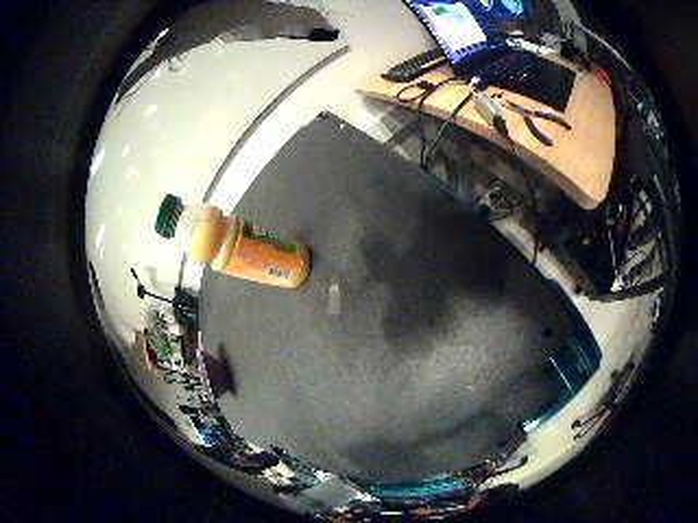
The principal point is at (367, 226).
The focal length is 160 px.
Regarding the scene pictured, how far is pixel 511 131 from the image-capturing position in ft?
0.604

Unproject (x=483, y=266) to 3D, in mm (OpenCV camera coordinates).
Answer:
(93, 39, 133)

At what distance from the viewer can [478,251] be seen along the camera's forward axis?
14.0 centimetres

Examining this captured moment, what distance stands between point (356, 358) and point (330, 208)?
209 millimetres

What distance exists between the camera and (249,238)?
0.146 meters

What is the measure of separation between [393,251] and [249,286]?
0.332 meters

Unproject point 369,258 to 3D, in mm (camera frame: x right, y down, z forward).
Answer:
(-11, 40, 189)

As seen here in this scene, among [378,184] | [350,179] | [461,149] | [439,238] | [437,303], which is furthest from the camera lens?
[461,149]

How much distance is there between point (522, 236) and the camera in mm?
678

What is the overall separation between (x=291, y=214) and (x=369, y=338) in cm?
26.5

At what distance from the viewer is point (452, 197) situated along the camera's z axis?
173 mm

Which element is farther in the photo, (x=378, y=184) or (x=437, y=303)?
(x=378, y=184)

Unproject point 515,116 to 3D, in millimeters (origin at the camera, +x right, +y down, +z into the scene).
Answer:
(224, -176, 189)

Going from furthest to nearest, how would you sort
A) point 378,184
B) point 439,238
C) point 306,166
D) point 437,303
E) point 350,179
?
point 306,166
point 350,179
point 378,184
point 439,238
point 437,303

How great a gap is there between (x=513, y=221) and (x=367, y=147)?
87.4 cm

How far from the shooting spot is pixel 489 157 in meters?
0.785

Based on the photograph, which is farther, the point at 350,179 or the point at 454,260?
the point at 350,179

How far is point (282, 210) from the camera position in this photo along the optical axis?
0.332 meters

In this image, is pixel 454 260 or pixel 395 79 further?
pixel 395 79

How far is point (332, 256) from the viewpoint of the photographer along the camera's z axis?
0.708 feet

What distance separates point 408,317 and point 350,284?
7.7cm

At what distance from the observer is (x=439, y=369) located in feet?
0.364

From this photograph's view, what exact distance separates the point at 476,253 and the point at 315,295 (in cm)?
19.8
